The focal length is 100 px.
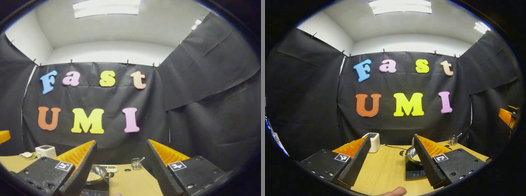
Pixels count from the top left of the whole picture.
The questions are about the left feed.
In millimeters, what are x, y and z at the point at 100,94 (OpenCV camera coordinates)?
(-322, -42, 1029)

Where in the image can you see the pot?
(96, 175)

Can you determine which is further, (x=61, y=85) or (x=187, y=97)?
(x=61, y=85)

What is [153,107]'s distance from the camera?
1.07 m

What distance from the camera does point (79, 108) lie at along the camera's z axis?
3.033 ft

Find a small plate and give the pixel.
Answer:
(27,156)

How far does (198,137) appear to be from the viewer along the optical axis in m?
0.58

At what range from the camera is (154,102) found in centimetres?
110.1

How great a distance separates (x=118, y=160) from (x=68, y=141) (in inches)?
22.45

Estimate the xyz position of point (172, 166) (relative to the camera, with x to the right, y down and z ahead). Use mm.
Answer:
(43, 72, 65)

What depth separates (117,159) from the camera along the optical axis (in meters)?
0.80

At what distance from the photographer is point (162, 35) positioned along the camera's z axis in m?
2.04

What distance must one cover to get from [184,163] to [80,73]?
131.2cm

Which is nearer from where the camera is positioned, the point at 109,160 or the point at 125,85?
the point at 109,160

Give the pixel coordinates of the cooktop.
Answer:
[96, 192]

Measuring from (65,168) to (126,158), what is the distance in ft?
3.26

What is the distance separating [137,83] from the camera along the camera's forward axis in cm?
116.1

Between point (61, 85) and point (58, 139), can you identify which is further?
point (61, 85)

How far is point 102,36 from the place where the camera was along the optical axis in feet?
6.39

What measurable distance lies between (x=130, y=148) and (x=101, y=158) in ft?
1.04
